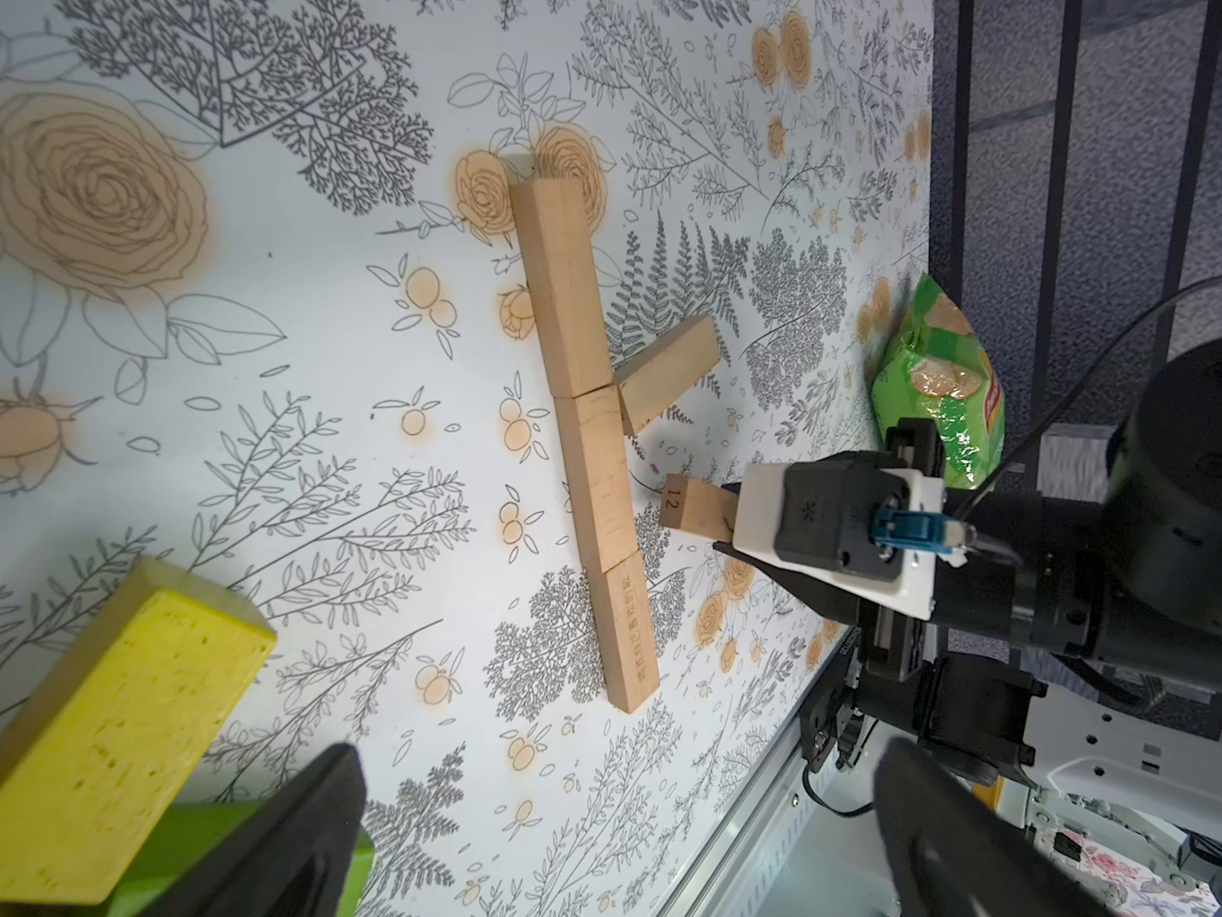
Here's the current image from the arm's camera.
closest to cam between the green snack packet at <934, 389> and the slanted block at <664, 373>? the slanted block
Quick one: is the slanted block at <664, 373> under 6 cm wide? yes
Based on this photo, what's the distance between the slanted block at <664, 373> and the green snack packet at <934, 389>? approximately 29.5 cm
